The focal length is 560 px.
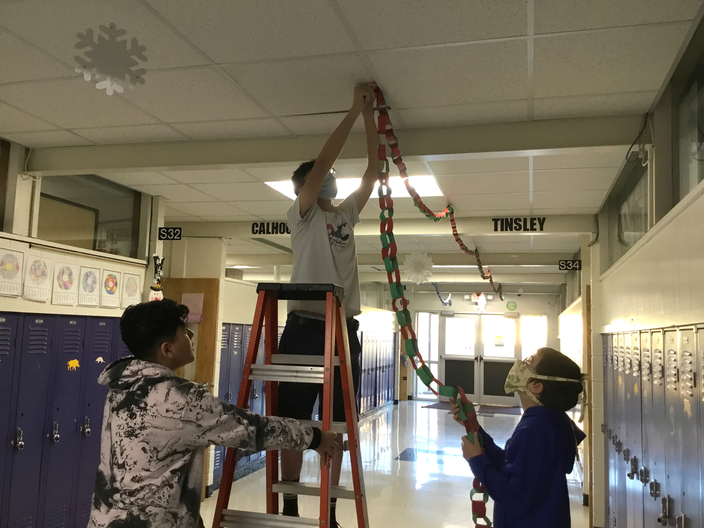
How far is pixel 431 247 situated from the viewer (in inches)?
313

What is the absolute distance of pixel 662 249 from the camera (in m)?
2.47

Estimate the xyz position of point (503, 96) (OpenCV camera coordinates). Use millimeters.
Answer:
(769, -849, 2828)

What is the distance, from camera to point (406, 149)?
3334mm

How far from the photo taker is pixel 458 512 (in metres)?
5.41

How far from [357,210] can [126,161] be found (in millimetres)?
2037

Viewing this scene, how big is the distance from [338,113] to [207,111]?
731mm

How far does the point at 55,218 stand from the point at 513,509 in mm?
3942

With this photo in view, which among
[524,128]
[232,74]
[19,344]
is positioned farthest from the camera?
[19,344]

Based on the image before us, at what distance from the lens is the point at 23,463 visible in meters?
3.79

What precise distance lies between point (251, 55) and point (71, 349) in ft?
9.54

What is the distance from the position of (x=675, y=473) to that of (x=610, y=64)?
5.62 feet

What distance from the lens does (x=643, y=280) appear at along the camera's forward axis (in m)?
2.95

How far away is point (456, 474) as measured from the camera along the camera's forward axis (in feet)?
22.4

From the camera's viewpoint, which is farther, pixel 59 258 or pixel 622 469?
pixel 59 258

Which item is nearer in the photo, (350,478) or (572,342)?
(350,478)

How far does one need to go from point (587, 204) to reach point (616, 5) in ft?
11.0

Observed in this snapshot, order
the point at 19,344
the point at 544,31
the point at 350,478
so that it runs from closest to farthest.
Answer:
1. the point at 544,31
2. the point at 19,344
3. the point at 350,478

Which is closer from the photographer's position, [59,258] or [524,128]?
[524,128]

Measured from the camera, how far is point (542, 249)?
7.89 m

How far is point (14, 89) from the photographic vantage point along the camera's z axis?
285 centimetres

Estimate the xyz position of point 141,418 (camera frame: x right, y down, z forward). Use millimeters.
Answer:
(-624, 457, 1652)

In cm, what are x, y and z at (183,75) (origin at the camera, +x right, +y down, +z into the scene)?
(-81, -90, 267)
